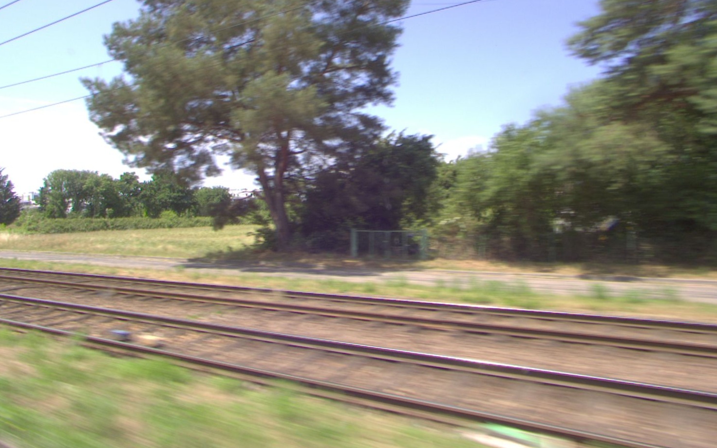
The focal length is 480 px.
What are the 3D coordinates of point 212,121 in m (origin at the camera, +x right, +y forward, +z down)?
(-6.56, 21.23, -4.39)

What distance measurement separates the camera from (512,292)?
1087 cm

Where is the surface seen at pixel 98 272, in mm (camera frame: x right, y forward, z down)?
(-9399, 17078, 1704)

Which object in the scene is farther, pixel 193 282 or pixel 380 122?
pixel 380 122

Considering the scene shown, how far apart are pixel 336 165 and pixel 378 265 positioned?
452 centimetres

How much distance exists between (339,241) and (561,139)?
11.4m

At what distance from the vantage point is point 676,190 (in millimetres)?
16271

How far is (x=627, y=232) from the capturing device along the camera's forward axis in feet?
58.0

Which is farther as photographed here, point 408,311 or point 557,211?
point 557,211

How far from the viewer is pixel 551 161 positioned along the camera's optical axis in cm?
1450

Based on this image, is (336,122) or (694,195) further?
(336,122)

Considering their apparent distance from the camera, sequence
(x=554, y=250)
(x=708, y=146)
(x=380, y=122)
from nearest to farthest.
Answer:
1. (x=708, y=146)
2. (x=554, y=250)
3. (x=380, y=122)

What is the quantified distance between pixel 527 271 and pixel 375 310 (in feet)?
28.8

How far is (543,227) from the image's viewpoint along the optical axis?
60.2 ft

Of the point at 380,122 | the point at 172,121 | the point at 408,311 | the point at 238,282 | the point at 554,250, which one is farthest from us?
the point at 380,122

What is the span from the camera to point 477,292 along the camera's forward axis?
36.3 ft

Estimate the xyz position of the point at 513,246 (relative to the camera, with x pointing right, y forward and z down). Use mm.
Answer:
(5927, 18456, 813)

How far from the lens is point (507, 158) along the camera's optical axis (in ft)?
54.5

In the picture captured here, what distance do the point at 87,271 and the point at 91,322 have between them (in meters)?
9.44

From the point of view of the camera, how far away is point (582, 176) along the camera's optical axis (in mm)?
15642

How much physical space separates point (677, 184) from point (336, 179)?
1318 cm

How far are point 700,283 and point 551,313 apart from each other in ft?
26.3

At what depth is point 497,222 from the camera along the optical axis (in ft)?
63.3
